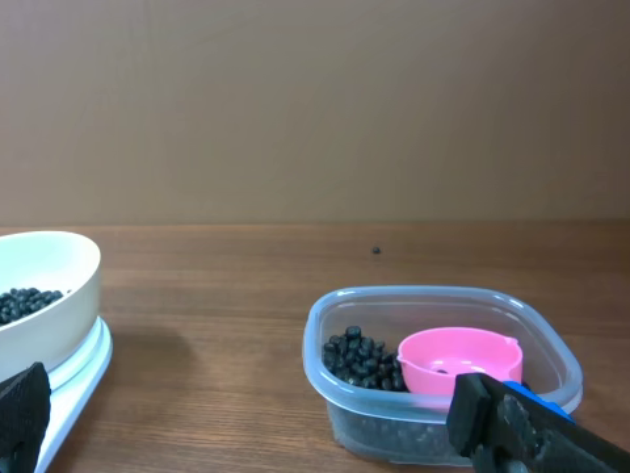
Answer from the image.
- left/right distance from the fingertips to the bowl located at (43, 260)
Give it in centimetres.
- 20.4 centimeters to the left
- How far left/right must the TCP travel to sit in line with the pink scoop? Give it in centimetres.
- 13.3 centimeters to the right
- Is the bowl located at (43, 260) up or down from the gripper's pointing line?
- down
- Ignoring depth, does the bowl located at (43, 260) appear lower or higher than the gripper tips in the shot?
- higher
